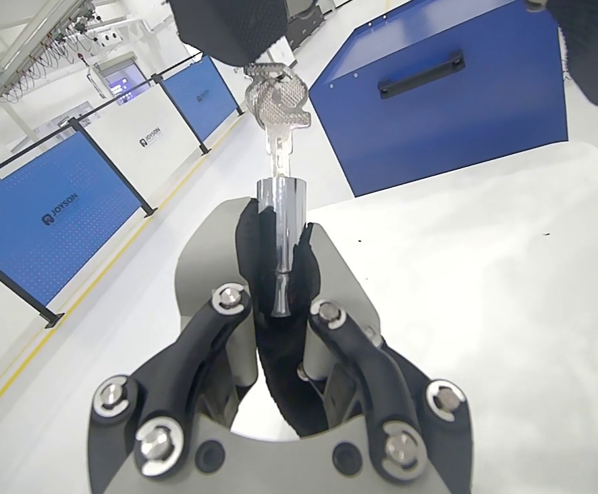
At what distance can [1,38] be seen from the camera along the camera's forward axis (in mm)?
4339

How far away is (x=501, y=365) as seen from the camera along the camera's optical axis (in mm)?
317

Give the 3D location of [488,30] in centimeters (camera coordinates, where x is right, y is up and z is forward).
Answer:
(29.5, 33.5, 48.3)

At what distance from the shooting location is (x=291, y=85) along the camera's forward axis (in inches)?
4.80

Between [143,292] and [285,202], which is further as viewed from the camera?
[143,292]

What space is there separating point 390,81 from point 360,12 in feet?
21.104

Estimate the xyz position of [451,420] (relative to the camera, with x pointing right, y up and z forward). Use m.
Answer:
(0.032, -0.036, 0.070)

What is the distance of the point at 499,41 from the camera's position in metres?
0.487

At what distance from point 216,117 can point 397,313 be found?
514.8 centimetres

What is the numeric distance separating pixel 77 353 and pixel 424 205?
2274 millimetres

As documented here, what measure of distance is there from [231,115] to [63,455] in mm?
5137

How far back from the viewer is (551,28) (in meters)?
0.458

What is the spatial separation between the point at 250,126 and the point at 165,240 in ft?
8.359

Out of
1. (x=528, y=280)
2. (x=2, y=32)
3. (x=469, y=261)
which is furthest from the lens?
(x=2, y=32)

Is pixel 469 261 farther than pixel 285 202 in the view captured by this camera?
Yes

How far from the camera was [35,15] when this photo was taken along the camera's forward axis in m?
4.240

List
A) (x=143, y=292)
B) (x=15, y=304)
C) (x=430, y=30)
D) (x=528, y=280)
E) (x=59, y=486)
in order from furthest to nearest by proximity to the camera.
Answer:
(x=15, y=304), (x=143, y=292), (x=59, y=486), (x=430, y=30), (x=528, y=280)

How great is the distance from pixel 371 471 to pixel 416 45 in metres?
0.626

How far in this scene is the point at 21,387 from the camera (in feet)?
6.440

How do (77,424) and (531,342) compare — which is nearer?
(531,342)

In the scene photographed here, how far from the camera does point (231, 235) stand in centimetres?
10.1

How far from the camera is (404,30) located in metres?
0.682

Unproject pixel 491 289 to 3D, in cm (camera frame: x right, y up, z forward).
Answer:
(22.0, -4.9, 38.0)
